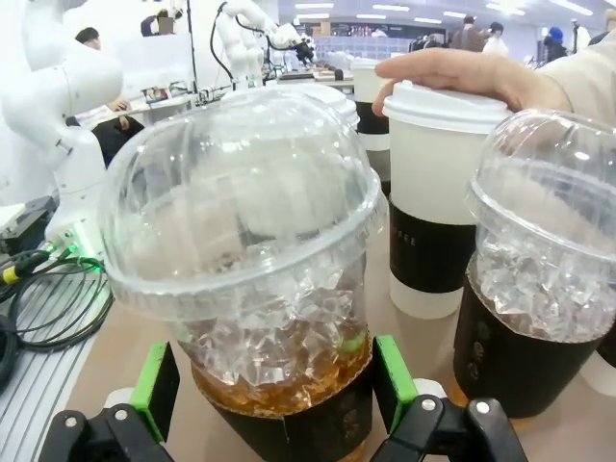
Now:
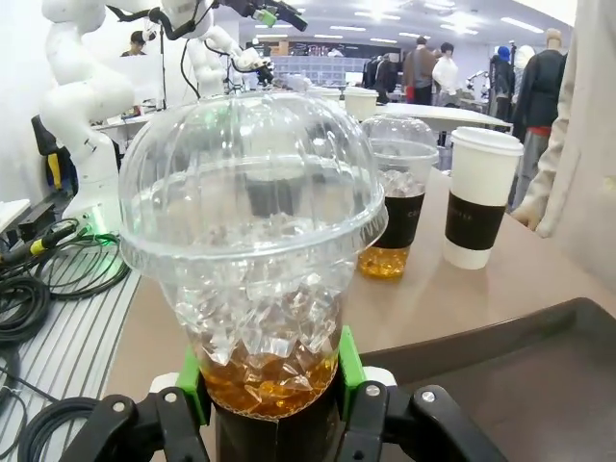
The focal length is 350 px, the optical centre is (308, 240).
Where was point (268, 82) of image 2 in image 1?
[308, 60]
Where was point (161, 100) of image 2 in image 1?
[191, 82]
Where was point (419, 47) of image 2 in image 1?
[466, 27]
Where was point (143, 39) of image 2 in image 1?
[171, 18]
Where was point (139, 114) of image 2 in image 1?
[166, 97]
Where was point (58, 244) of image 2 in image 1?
[34, 272]
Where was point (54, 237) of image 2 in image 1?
[28, 264]
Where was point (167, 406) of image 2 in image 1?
on the gripper
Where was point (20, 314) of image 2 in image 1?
out of view
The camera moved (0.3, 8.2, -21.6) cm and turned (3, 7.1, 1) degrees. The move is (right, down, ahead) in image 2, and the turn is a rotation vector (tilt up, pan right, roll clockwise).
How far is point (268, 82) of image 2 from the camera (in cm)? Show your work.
Match in image 1: (308, 60)
Lens distortion: too large to triangulate
Depth ≈ 249.7 cm
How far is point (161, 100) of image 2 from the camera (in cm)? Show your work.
Match in image 1: (191, 82)
Lens distortion: too large to triangulate
Depth ≈ 229.1 cm
